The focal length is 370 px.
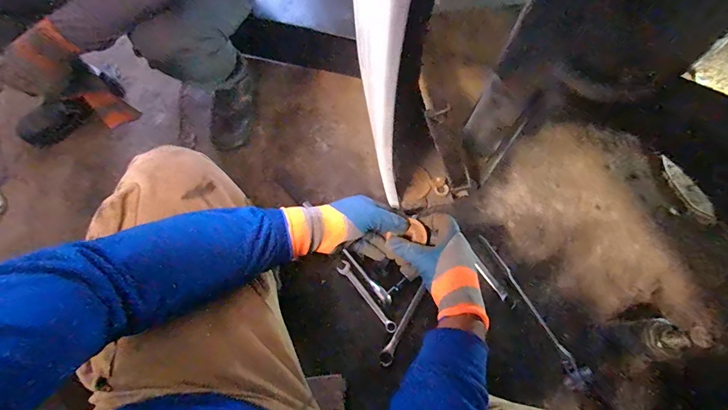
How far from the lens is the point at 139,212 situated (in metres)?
0.423

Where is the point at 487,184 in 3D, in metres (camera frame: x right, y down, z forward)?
(0.290, -0.048, 0.871)

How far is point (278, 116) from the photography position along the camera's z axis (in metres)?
0.980

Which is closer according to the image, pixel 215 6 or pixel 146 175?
pixel 146 175

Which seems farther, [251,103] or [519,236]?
[251,103]

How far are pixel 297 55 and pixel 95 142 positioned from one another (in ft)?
1.862

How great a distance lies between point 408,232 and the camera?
20.56 inches

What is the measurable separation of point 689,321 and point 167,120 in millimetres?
1293

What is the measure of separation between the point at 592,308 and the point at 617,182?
346mm

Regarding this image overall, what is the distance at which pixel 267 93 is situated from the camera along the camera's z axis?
0.963 meters

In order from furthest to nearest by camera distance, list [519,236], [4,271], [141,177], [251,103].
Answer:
[251,103]
[519,236]
[141,177]
[4,271]

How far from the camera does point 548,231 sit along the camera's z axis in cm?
84.5

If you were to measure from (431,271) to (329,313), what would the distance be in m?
0.427

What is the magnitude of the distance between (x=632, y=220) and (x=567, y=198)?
169 millimetres

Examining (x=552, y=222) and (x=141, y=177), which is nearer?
(x=141, y=177)

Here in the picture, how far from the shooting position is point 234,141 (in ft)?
3.159

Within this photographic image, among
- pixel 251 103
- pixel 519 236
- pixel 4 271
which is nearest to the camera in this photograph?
pixel 4 271

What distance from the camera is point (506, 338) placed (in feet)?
2.588

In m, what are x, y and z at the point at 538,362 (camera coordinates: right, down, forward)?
(0.358, 0.322, 0.759)

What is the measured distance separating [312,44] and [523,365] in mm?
907

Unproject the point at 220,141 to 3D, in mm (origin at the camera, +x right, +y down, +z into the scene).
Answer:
(-372, -165, 958)

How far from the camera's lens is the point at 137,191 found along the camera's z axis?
0.432 m

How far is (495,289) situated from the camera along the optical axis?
825 mm
